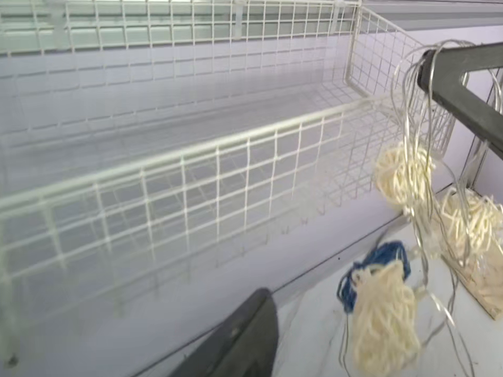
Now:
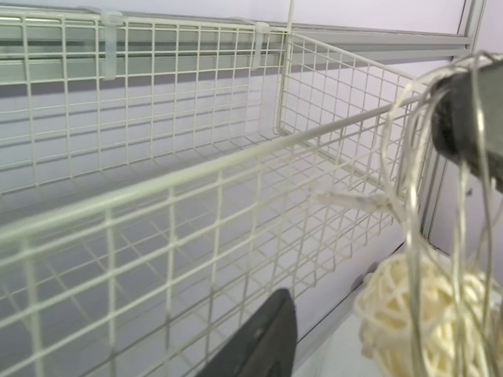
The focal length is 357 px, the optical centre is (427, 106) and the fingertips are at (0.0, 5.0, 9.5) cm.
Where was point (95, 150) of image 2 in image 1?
[227, 82]
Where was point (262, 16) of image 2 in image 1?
out of view
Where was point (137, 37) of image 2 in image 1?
[255, 11]
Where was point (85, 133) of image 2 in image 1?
[222, 71]
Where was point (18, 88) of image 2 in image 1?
[187, 43]
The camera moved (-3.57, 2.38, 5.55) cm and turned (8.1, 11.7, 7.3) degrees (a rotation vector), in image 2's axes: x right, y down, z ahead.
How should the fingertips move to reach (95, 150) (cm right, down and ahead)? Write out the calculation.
In image 1: (227, 82)
Lens distortion: small
With the camera's turn undone = (227, 82) rotated by (-8.1, -11.7, -7.3) degrees = (117, 168)
Disparity in x = 117 − 95 = 22 px
Pixels from centre = 117 − 427 = -310 px
Depth = (focal length × move right − pixels from centre × move ahead) ÷ disparity = (357 × (-3.57) − (-310) × 5.55) ÷ 22 = (-1274.49 − (-1720.5)) ÷ 22 = 446.01 ÷ 22 = 20.3 cm
Right of the camera = (x − centre x) × depth ÷ focal length = (95 − 427) × 20.3 ÷ 357 = -18.9 cm
Down from the camera = (y − centre y) × depth ÷ focal length = (150 − 106) × 20.3 ÷ 357 = 2.5 cm
Offset = (right, down, depth) − fingertips = (-18.9, 2.5, 20.3) − (0.0, 5.0, 9.5) = (-18.9, -2.5, 10.8) cm
If I closed now, would that point be between the fingertips? no
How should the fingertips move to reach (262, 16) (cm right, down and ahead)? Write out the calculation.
In image 1: out of view, so can't triangulate
Depth ≈ 28.4 cm
Right of the camera ≈ -13.1 cm
Down from the camera ≈ -6.7 cm
Offset = (right, down, depth) − fingertips = (-13.1, -6.7, 28.4) − (0.0, 5.0, 9.5) = (-13.1, -11.7, 18.9) cm
If I closed now, would that point be between the fingertips? no
